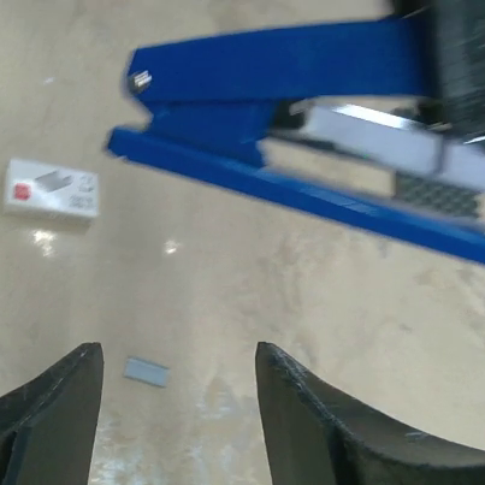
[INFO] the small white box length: 6cm
